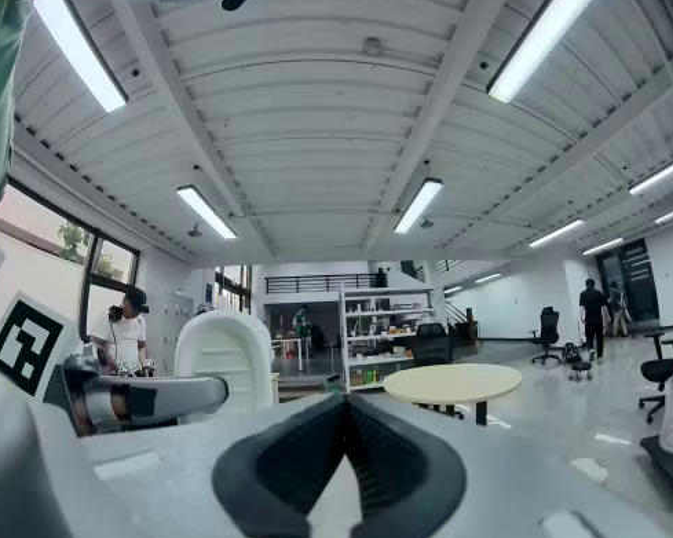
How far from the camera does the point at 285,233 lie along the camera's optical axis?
3.679m

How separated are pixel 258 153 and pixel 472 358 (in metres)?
5.863

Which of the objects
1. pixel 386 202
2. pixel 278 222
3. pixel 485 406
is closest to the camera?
pixel 485 406

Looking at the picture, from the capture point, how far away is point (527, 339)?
13.573 feet

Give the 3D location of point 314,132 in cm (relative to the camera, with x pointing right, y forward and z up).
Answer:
(-21.4, 176.7, 126.4)

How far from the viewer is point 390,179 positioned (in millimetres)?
2428

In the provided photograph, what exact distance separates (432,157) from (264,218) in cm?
234.8

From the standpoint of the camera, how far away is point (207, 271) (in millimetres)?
4810

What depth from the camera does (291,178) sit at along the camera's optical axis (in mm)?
2354

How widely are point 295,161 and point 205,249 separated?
307.5cm

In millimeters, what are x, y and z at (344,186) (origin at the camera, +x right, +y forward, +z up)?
(97, 2563, 1050)

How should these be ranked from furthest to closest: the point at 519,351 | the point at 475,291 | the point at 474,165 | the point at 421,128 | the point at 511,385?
1. the point at 475,291
2. the point at 519,351
3. the point at 474,165
4. the point at 421,128
5. the point at 511,385

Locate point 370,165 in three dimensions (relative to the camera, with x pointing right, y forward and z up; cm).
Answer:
(37.3, 221.4, 116.8)

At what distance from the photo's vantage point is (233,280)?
5345 mm

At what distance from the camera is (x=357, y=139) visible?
6.101 feet

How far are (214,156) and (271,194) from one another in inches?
36.60

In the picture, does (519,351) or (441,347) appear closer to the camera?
(441,347)

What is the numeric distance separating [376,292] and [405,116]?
2893 millimetres

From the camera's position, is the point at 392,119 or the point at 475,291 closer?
the point at 392,119

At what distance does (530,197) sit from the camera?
2.148 m

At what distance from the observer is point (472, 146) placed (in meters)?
1.812

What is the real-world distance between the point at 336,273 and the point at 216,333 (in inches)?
209.26

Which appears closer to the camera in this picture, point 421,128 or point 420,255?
point 421,128
